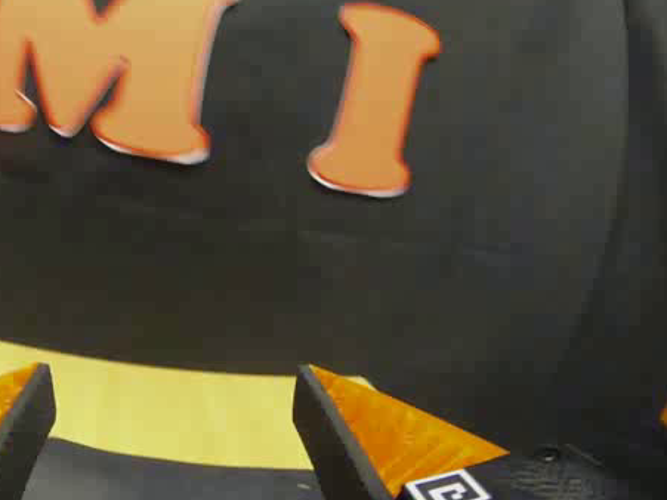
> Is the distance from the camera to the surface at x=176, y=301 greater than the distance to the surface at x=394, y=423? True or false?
true
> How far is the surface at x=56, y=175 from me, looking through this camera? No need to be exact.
approximately 0.52 m
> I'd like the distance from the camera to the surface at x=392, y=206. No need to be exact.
approximately 0.68 m
